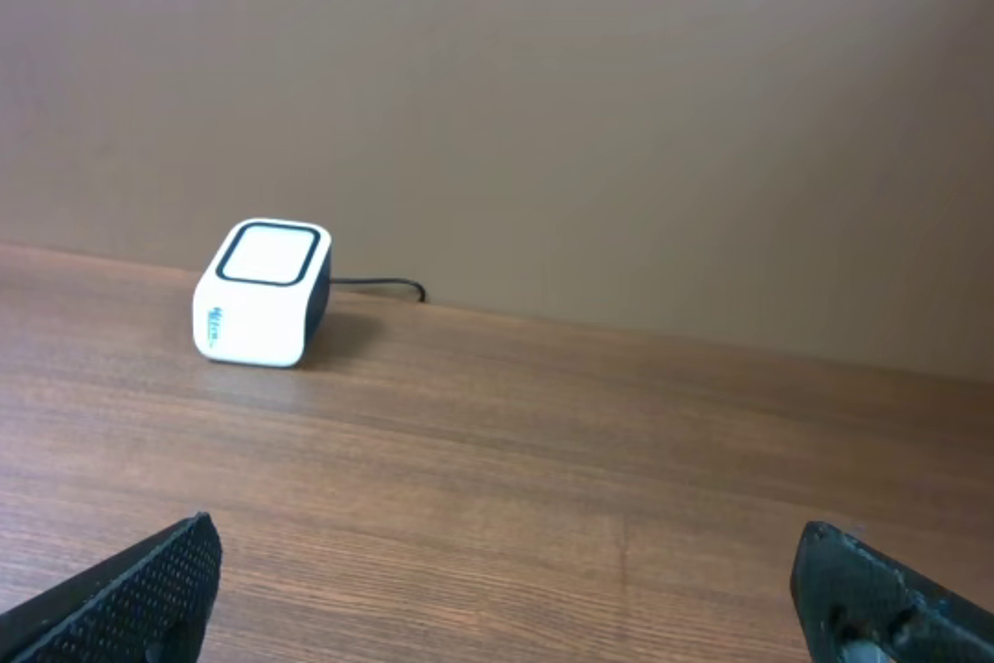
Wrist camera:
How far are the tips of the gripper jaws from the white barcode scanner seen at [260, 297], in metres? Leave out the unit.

0.427

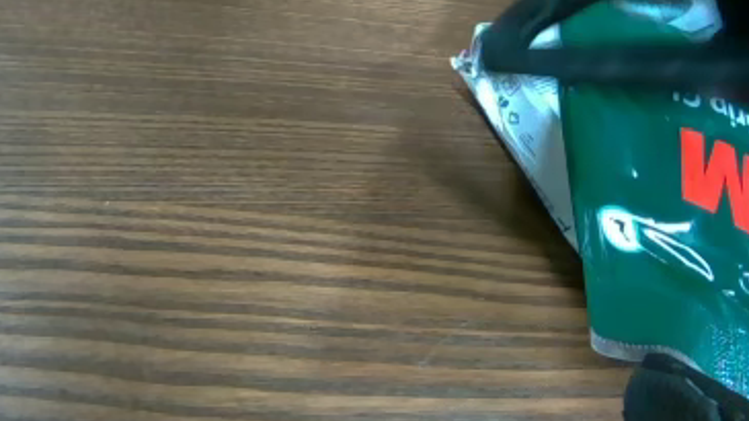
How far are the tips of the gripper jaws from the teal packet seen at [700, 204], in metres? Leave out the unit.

0.173

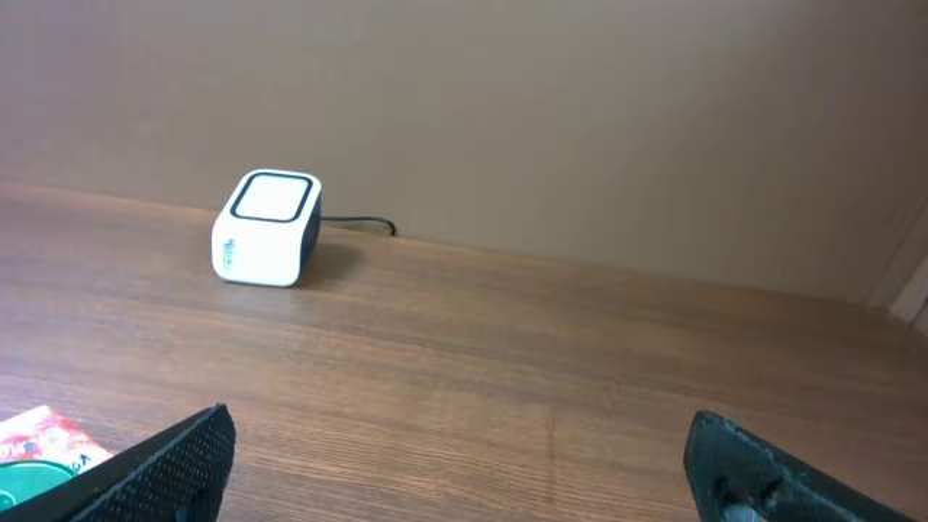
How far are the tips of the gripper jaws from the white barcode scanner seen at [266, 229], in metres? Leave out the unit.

0.428

